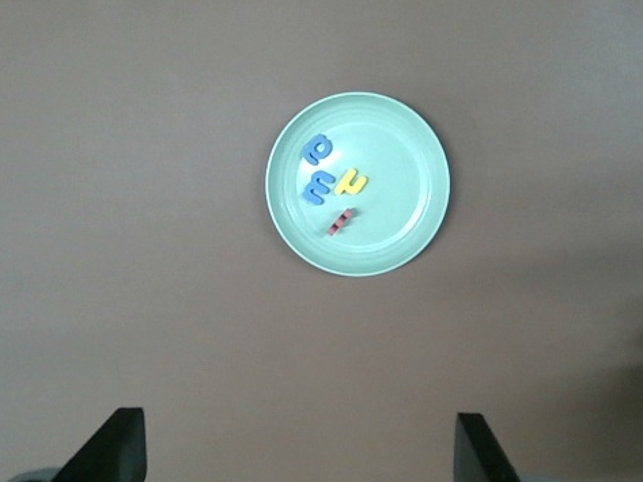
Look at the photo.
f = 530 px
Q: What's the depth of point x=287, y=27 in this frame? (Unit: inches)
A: Looks like 22.8 in.
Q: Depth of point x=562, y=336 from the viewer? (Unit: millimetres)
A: Depth: 589 mm.
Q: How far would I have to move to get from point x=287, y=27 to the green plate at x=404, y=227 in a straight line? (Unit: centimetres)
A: I get 25.5 cm.
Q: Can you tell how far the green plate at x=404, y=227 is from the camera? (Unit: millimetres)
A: Depth: 586 mm.
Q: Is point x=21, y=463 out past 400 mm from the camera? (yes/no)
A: Yes
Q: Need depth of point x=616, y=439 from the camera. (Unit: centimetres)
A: Roughly 59.8 cm from the viewpoint.
